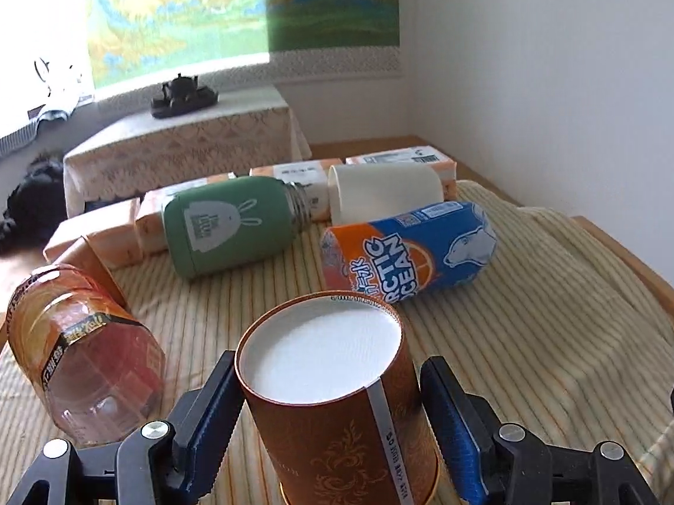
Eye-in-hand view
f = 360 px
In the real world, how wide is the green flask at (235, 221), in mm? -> 72 millimeters
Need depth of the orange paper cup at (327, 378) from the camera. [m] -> 0.093 meters
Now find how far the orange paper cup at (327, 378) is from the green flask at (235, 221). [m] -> 0.209 meters
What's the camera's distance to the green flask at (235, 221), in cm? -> 27.8 centimeters
